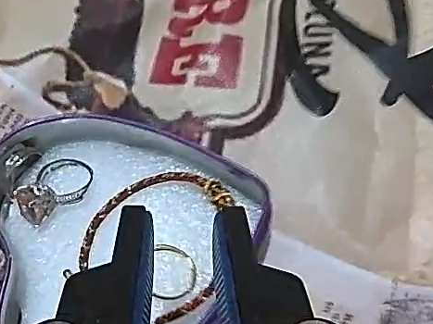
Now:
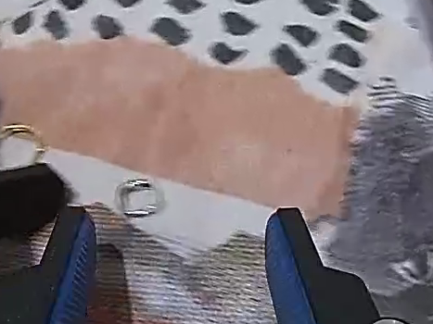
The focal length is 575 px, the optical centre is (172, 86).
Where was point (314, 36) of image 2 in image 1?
out of view
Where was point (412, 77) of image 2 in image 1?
out of view
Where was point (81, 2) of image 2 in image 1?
out of view
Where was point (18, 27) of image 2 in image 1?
out of view
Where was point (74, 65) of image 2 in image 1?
out of view
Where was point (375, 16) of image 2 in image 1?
out of view
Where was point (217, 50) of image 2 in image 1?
out of view
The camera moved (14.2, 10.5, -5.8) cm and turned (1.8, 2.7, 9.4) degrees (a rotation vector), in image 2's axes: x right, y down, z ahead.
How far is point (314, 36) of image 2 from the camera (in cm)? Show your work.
In image 1: out of view, so can't triangulate
Depth by eye ~ 16.4 cm
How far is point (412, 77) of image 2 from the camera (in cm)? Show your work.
In image 1: out of view, so can't triangulate
Depth by eye ~ 15.5 cm
